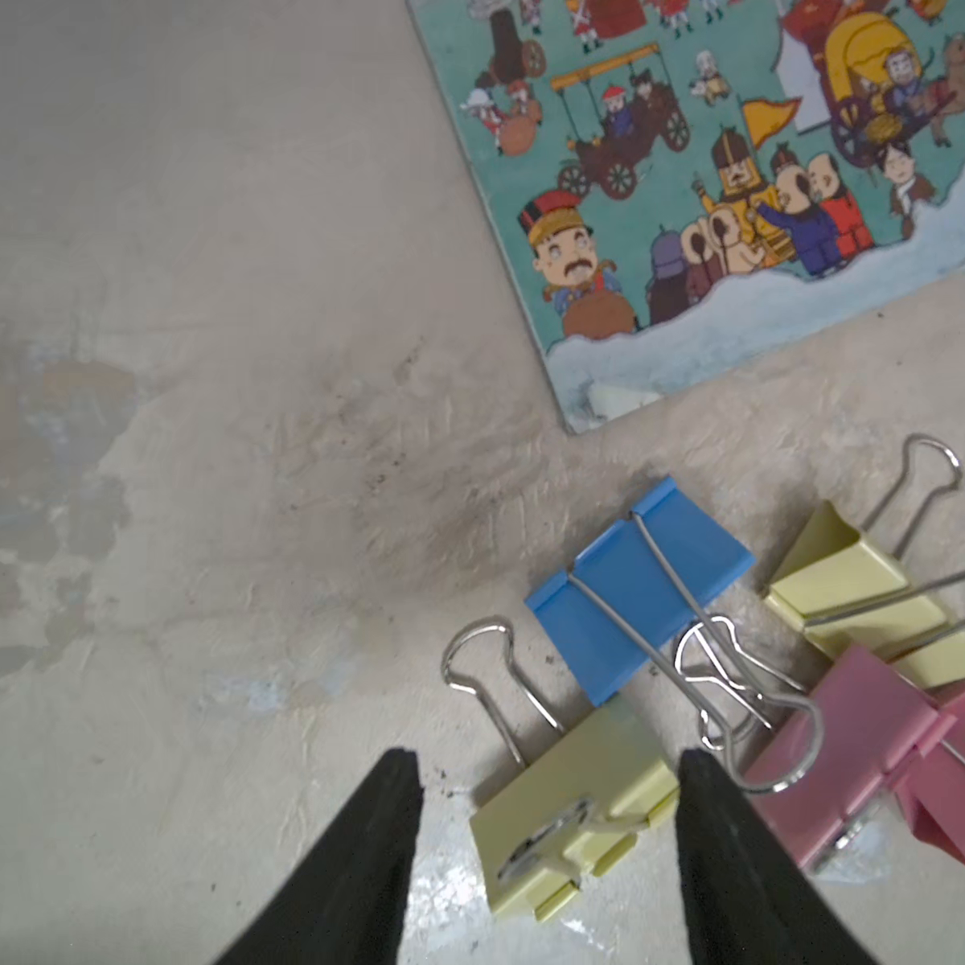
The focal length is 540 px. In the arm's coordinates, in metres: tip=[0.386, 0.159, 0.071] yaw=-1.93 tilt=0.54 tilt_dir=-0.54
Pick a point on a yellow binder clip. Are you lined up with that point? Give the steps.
Yellow binder clip: pixel (573, 823)
Going straight down, the gripper lands at: (530, 687)
Error right in the image ≈ 0.009 m
Error up in the image ≈ -0.024 m
Image right, in the arm's axes = (cos(yaw), sin(yaw)) = (cos(-1.93), sin(-1.93)) = (-0.352, -0.936)
Image up, in the arm's axes = (-sin(yaw), cos(yaw)) = (0.936, -0.352)
Move = error right · image right + error up · image up = 0.009 · (-0.352, -0.936) + (-0.024) · (0.936, -0.352) = (-0.026, 0.000) m
New position = tip + move = (0.386, 0.159) + (-0.026, 0.000) = (0.360, 0.159) m
Distance to move = √((-0.026)² + 0.000²) = 0.026 m
Lined up (within 0.02 m)? 0.026 ≥ 0.02, so no
